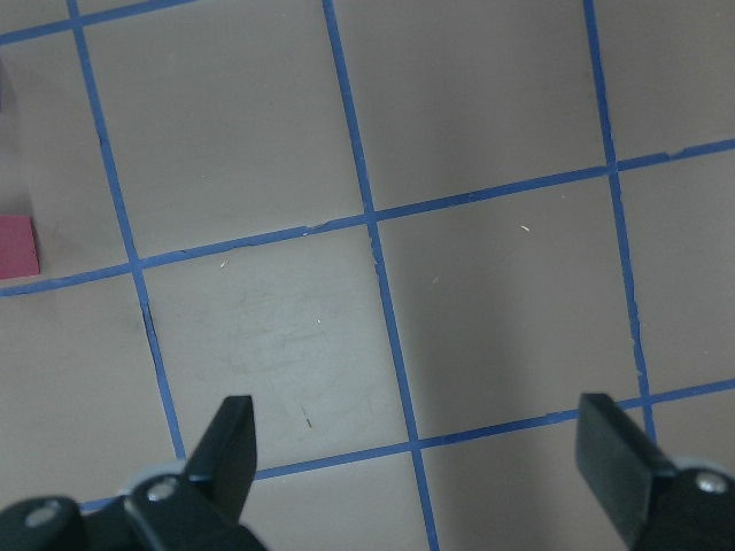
Prompt: Let me know whether the point at column 394, row 305 is farther from the camera than 10 inches.
[A] No
[B] Yes
Response: [B]

Prompt: please estimate depth for the point at column 633, row 363
[A] 84.8 inches
[B] 21.2 inches
[C] 42.4 inches
Response: [B]

Prompt: Where along the depth axis is the point at column 691, row 266, counting from the camera?
[A] 21.0 inches
[B] 11.6 inches
[C] 37.9 inches
[D] 6.4 inches
Response: [A]

Prompt: How far is the point at column 572, row 51 from me, looking through this camera?
[A] 20.5 inches
[B] 32.1 inches
Response: [A]

